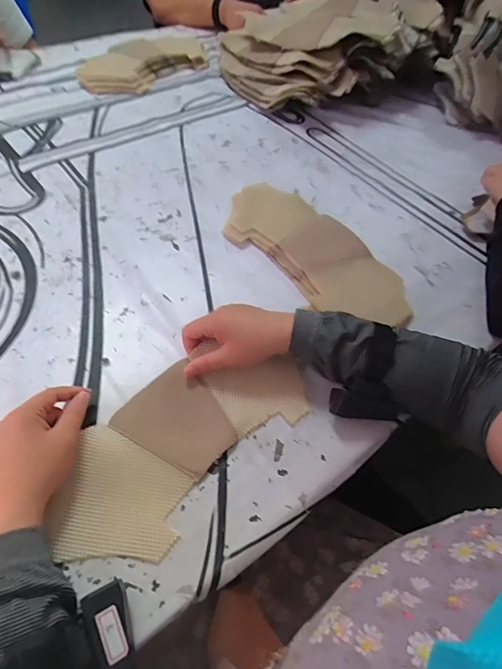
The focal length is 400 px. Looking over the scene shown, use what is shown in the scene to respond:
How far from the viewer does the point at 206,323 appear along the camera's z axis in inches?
17.87

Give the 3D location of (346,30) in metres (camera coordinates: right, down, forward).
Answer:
(0.238, -0.758, 0.987)

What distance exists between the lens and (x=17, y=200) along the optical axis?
2.158 ft

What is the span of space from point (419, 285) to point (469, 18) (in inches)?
43.03

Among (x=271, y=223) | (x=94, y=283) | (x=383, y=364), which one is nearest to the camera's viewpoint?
(x=383, y=364)

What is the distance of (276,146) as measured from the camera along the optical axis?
817 mm

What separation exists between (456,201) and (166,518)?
28.58 inches

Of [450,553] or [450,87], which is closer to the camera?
[450,553]

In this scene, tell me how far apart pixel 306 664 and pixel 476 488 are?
19.90 inches

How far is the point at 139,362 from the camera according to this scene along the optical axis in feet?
1.590

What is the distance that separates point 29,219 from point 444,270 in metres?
0.668

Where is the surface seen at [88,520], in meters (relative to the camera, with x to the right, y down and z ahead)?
(-0.153, 0.175, 0.373)

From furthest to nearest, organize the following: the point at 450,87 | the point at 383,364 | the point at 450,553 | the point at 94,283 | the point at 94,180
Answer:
the point at 450,87 → the point at 94,180 → the point at 94,283 → the point at 383,364 → the point at 450,553

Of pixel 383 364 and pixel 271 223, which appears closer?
pixel 383 364

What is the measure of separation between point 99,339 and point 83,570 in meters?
0.259

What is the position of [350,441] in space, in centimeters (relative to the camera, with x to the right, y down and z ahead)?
(11.0, 11.9, 44.1)

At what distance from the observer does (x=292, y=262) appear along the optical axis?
0.588m

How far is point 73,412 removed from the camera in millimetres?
402

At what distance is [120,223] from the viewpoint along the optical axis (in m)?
0.634

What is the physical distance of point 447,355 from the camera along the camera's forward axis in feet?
1.422

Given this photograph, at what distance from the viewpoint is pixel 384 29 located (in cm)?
89.5

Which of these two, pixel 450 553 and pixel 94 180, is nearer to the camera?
pixel 450 553

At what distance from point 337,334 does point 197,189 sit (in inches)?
16.44
